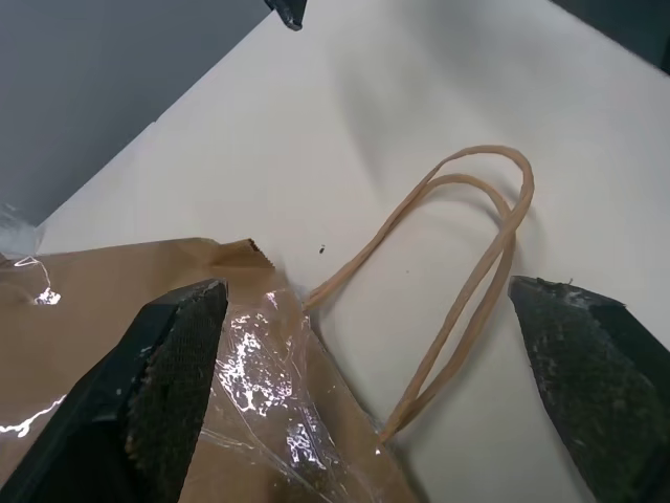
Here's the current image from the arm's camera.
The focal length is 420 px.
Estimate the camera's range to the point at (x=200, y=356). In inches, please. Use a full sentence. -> The range from the camera to the point at (x=200, y=356) is 3in.
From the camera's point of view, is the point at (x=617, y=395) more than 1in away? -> Yes.
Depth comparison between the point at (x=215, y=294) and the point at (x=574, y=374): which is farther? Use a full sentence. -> Between the point at (x=215, y=294) and the point at (x=574, y=374), the object deeper in the scene is the point at (x=215, y=294).
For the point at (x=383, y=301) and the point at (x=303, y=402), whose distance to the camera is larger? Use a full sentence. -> Between the point at (x=383, y=301) and the point at (x=303, y=402), the greater distance from the camera belongs to the point at (x=383, y=301).
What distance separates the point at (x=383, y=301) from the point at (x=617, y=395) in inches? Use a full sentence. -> The direct distance between the point at (x=383, y=301) and the point at (x=617, y=395) works out to 4in.
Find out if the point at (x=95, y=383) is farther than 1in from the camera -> Yes.
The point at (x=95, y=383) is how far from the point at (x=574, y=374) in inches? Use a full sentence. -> The estimated distance from the point at (x=95, y=383) to the point at (x=574, y=374) is 3in.
